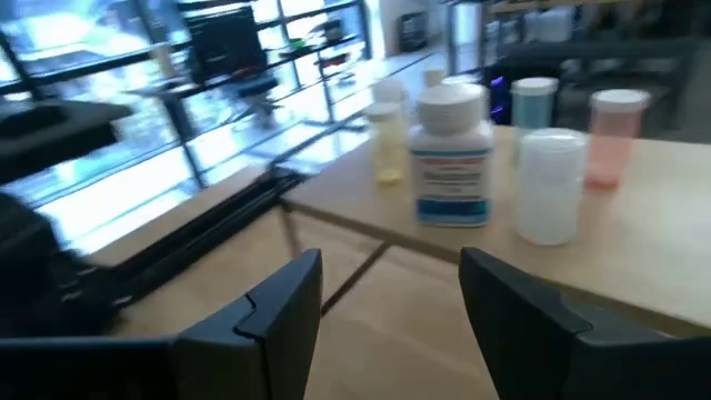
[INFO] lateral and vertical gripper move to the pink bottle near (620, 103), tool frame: 14.5 centimetres right, then 3.5 centimetres up
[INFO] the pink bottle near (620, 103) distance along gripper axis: 12.8 centimetres
